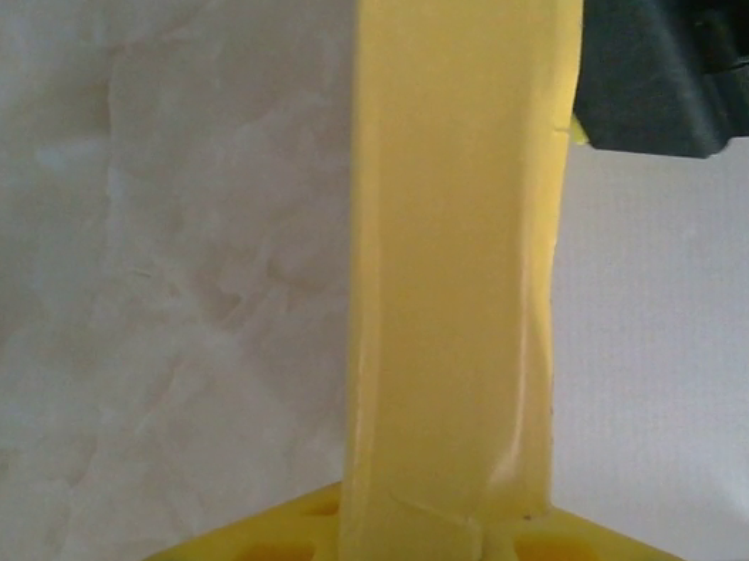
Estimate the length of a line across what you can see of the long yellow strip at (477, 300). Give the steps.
True size ≈ 2.3 cm
Opposite edges: (352, 297), (548, 303)
Size in pixels = √((548 - 352)² + (303 - 297)²) = 196 px
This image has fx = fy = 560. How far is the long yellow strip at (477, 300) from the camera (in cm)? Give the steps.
Depth = focal length × true size / size in pixels = 560 × 2.3 / 196 = 6.6 cm
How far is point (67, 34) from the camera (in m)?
0.19
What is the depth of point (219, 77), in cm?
20.0
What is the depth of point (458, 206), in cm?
6.3
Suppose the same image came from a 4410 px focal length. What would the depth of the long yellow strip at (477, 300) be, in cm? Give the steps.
Depth = focal length × true size / size in pixels = 4410 × 2.3 / 196 = 51.8 cm
